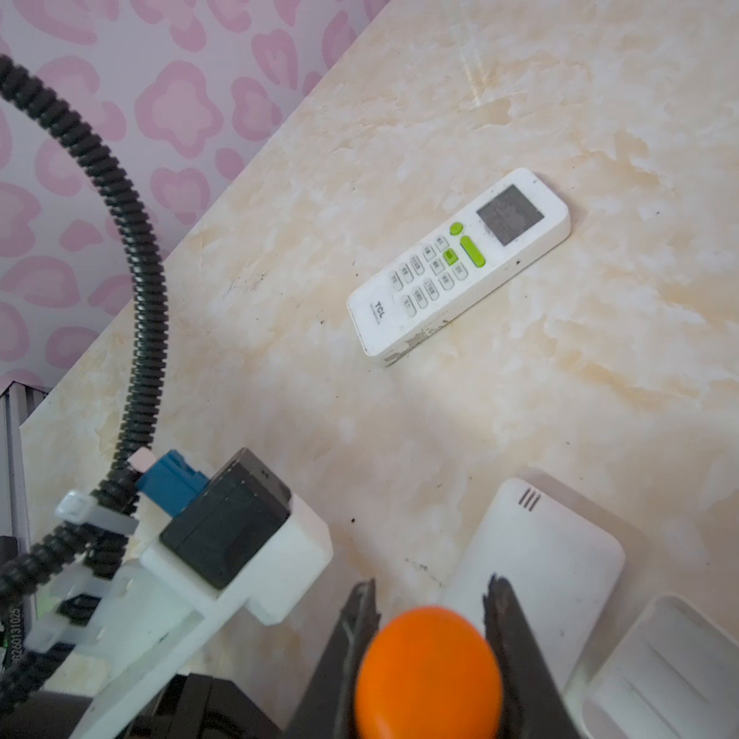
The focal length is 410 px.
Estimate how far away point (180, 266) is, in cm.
42.9
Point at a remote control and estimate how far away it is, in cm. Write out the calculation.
Pixel: (513, 222)
Edges: (358, 335), (554, 194)
Apparent size = √((554 - 358)² + (335 - 194)²) = 241 px
True size ≈ 13.8 cm
Depth = focal length × true size / apparent size = 410 × 13.8 / 241 = 23.5 cm
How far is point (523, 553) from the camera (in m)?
0.178
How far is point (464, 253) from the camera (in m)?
0.246
